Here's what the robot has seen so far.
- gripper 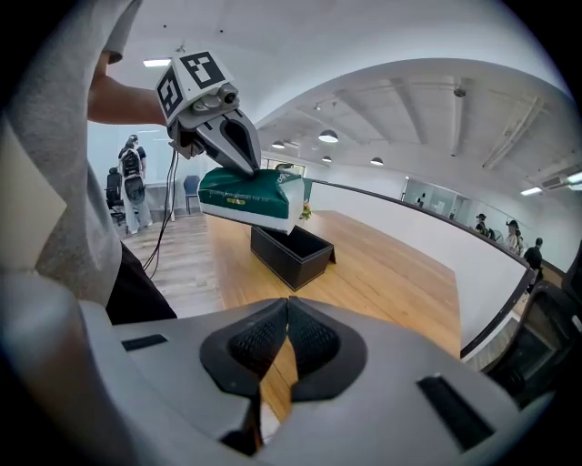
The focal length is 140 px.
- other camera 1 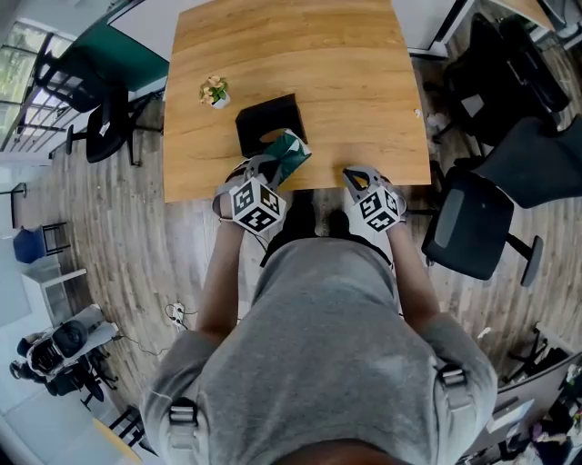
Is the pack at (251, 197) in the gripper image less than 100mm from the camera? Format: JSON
{"estimate": false}
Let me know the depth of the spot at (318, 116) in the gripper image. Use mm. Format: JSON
{"estimate_mm": 3849}
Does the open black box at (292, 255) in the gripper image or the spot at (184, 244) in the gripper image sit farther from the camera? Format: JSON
{"estimate": "spot at (184, 244) in the gripper image"}
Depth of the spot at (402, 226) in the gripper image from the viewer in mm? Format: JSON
{"estimate_mm": 754}
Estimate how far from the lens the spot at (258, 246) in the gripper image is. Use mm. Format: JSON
{"estimate_mm": 386}
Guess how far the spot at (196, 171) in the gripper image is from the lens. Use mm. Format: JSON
{"estimate_mm": 2919}
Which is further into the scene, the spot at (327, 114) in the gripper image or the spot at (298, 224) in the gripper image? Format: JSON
{"estimate": "spot at (327, 114) in the gripper image"}
